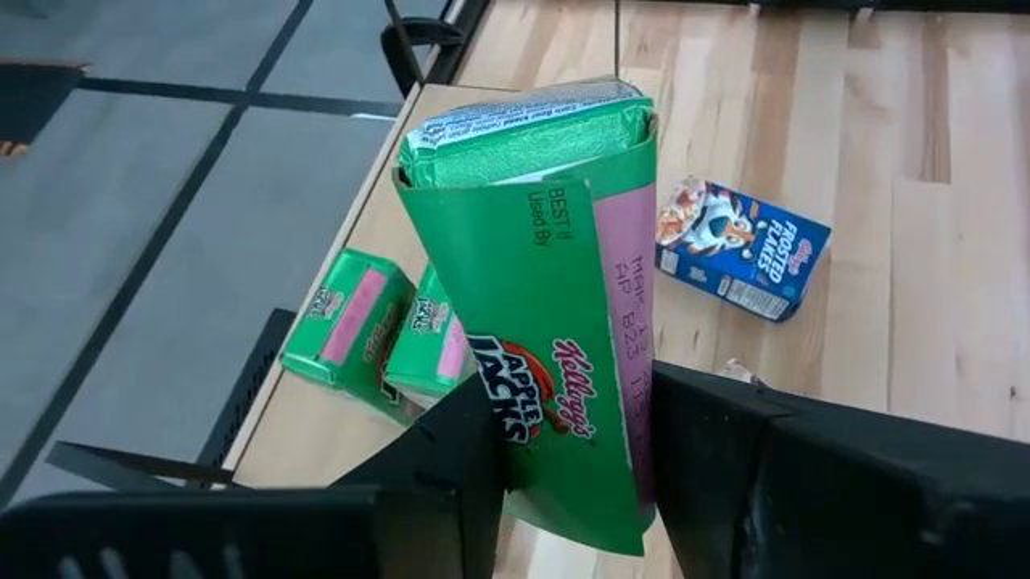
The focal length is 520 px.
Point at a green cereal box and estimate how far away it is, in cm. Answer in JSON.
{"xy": [345, 335], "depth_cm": 27.7}
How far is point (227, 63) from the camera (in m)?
2.062
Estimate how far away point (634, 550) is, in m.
0.095
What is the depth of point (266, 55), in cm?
204.7
